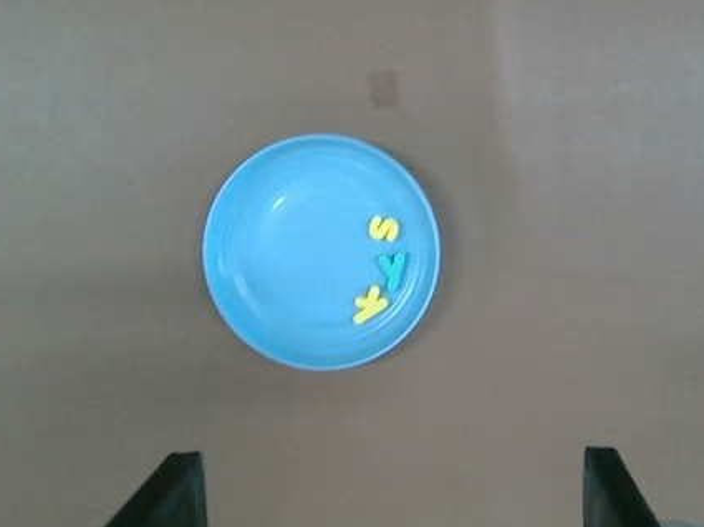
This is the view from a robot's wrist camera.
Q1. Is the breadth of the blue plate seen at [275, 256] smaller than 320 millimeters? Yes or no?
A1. yes

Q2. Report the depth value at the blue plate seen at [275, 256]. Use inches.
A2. 22.0

